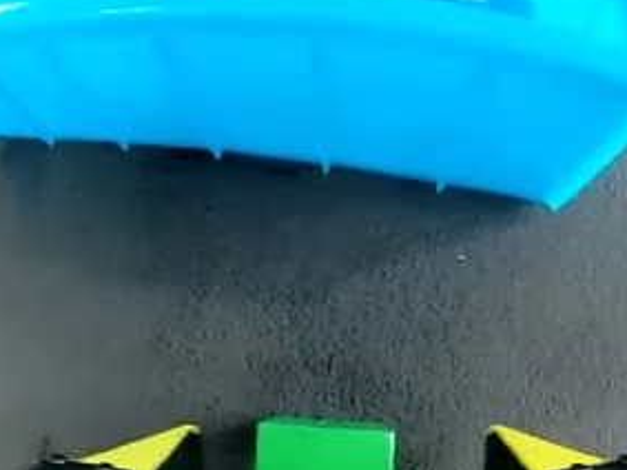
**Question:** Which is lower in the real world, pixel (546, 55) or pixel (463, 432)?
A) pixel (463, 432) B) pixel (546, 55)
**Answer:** A) pixel (463, 432)

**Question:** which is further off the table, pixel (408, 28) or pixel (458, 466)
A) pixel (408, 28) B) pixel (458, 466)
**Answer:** A) pixel (408, 28)

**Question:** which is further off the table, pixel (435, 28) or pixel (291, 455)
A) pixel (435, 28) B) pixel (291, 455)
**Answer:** A) pixel (435, 28)

